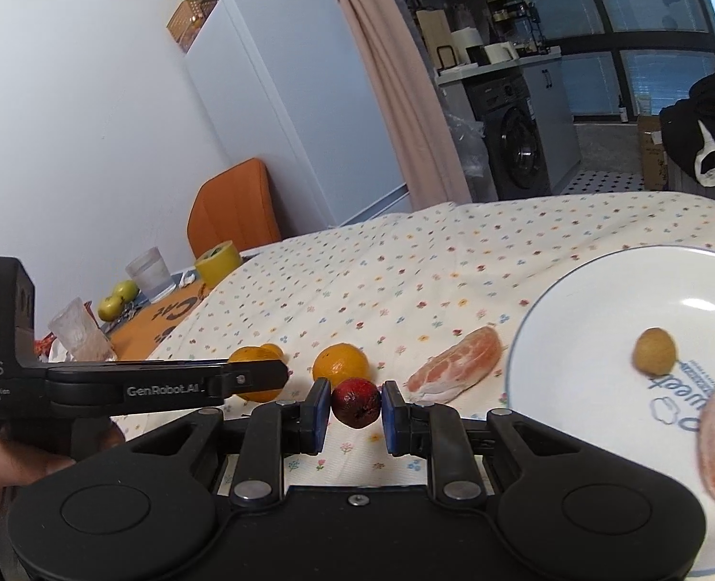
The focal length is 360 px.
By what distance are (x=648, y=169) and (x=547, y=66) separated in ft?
3.006

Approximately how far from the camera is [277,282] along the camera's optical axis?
475mm

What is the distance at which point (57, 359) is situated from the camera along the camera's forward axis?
18.66 inches

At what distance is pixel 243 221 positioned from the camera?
1186 millimetres

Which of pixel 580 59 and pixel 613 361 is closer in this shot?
pixel 613 361

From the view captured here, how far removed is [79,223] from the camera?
3.326ft

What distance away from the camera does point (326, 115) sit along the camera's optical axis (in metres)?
0.982

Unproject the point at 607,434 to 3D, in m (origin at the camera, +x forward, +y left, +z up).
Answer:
(0.137, -0.127, -0.072)

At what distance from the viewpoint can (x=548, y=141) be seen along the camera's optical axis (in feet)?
5.891

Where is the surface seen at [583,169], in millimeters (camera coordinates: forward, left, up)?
(2149, -1661, 909)

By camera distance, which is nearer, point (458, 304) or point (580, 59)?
point (458, 304)

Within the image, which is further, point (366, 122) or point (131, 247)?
point (131, 247)

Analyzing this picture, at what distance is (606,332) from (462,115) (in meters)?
1.430

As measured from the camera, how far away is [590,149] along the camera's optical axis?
6.719 feet

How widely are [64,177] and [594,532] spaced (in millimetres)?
1519

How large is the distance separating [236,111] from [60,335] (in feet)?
3.083

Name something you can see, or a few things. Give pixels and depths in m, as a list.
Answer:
- white plate [588,312]: 0.189 m
- small brown-yellow fruit [655,351]: 0.141 m
- small red fruit [356,402]: 0.127 m

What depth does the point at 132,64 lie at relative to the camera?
1003 mm
